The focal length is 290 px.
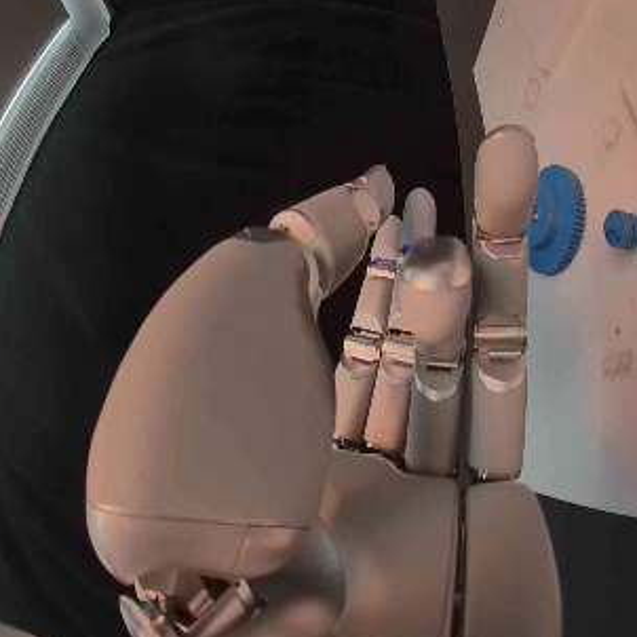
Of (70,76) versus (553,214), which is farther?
(70,76)

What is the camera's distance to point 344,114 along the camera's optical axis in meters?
0.741

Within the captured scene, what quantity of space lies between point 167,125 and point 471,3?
89.9 cm

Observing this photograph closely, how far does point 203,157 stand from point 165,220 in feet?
0.612

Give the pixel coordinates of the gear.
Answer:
[555,220]

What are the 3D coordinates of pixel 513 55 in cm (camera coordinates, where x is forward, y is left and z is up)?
(18.9, -18.8, 19.2)

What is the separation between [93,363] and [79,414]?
133 millimetres

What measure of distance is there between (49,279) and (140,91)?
0.653 m

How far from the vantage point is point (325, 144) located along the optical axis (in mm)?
728

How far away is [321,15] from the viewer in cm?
82.0

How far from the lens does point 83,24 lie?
0.812m

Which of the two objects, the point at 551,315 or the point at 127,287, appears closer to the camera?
the point at 551,315

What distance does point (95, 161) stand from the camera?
78.7cm

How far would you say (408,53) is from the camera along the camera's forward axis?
769mm

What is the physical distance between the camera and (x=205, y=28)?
864 mm

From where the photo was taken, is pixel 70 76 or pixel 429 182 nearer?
pixel 429 182

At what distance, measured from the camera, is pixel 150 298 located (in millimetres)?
676

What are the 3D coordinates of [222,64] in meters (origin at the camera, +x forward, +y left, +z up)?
(0.814, 0.334, 0.708)
